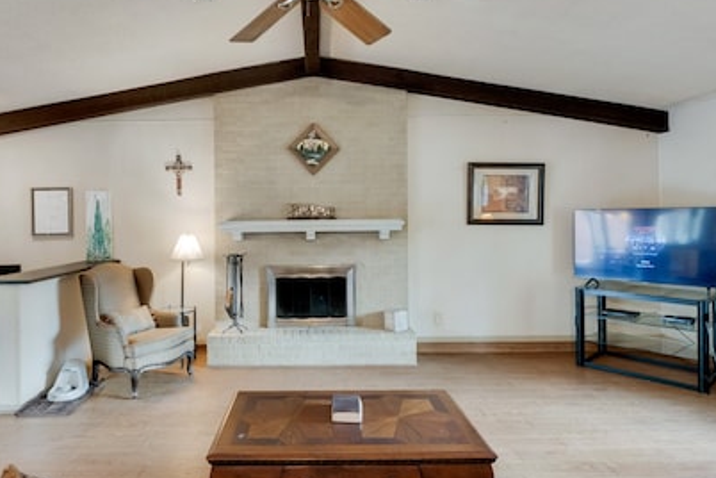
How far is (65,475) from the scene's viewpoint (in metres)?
2.48

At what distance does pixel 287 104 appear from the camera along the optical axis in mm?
4786

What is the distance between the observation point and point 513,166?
5053 millimetres

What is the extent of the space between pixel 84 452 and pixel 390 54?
3807 millimetres

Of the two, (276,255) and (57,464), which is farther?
(276,255)

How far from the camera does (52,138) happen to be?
461 centimetres

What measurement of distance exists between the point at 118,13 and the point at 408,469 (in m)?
3.03

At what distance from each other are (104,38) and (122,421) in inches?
105

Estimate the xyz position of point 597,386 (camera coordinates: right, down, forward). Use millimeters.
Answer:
(1912, 1178, 4191)

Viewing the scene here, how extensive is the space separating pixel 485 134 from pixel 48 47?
4018 mm

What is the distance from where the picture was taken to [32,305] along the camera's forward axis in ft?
11.2

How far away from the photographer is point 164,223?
4777mm

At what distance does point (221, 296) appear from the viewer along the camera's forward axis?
4773 mm

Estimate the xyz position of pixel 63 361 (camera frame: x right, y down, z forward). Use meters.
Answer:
(-2.51, 1.03, 3.85)

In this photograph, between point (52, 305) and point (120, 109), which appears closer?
point (52, 305)

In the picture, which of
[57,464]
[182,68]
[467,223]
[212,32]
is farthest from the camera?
[467,223]

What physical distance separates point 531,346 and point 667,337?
1.20 m

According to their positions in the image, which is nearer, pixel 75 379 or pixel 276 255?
pixel 75 379

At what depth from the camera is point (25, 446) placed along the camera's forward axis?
2.77 m

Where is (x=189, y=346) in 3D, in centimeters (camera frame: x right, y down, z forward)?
(-150, 94, 410)

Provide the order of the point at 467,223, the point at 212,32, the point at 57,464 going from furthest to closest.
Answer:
the point at 467,223 > the point at 212,32 > the point at 57,464

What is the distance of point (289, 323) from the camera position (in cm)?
478

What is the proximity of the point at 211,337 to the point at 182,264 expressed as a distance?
89cm
